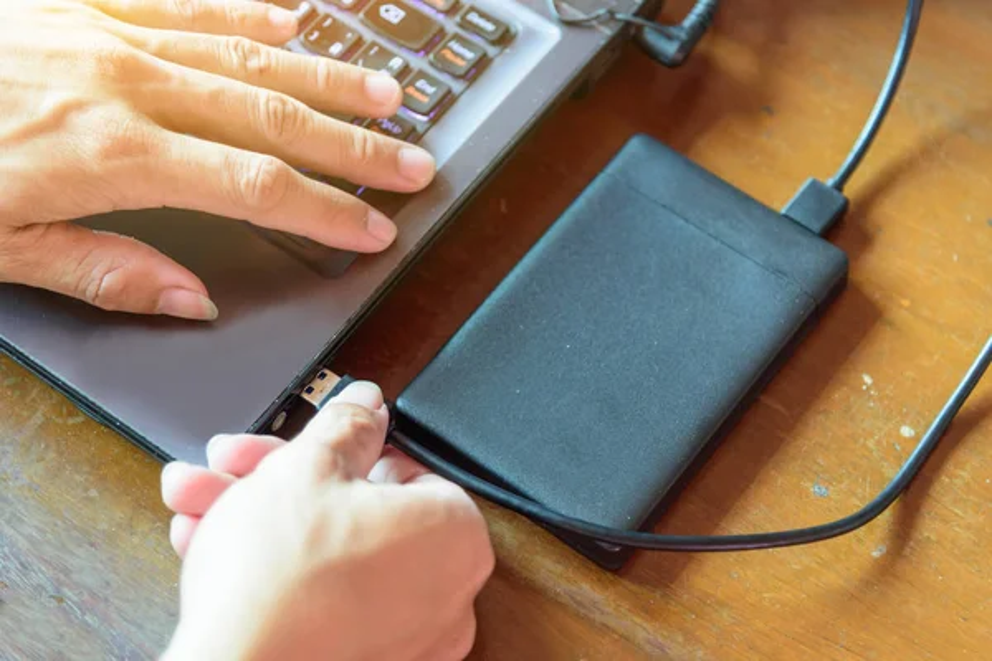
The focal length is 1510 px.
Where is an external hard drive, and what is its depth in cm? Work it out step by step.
Location: (625, 341)
Opposite edges: (473, 470), (781, 215)
Apparent size = √((781 − 473)² + (470 − 215)²) = 400 px
True size ≈ 10.8 cm
Distance from the camera = focal length × true size ÷ apparent size = 1510 × 10.8 ÷ 400 = 40.8 cm
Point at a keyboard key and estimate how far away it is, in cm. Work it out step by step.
Location: (331, 38)
Opposite edges: (306, 33), (361, 43)
Apparent size = √((361 − 306)² + (43 − 33)²) = 56 px
True size ≈ 1.6 cm
Distance from the camera = focal length × true size ÷ apparent size = 1510 × 1.6 ÷ 56 = 43.1 cm
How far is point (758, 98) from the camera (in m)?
0.461
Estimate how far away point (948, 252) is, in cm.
43.8
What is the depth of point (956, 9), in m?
0.469
